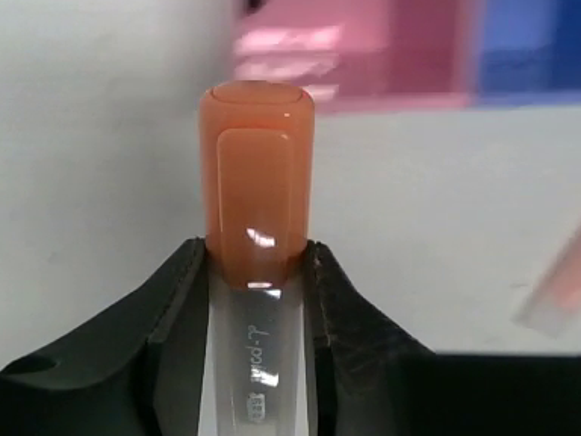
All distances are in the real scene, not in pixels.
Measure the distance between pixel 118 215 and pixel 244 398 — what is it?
130 millimetres

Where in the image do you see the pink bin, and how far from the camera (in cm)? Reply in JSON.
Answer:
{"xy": [410, 24], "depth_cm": 22.8}

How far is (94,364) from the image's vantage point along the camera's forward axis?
2.91 inches

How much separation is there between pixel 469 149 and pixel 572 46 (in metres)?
0.06

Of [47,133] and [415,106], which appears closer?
[415,106]

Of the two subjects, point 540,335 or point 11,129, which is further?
point 540,335

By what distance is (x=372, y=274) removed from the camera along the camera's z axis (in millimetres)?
294

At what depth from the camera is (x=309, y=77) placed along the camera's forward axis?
0.24 metres

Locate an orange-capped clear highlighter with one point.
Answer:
(254,177)

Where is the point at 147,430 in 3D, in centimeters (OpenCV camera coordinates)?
(-1.8, 2.7, 7.7)

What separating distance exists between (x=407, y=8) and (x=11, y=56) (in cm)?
15.4

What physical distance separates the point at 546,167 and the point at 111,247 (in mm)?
207

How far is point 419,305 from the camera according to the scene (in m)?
0.31

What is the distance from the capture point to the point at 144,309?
9.8 cm

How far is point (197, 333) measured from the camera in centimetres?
11.6

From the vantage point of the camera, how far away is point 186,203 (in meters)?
0.26

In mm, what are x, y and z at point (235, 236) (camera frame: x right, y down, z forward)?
(-12, 4, 129)

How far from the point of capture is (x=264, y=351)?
14.5cm

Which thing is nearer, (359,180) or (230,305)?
(230,305)
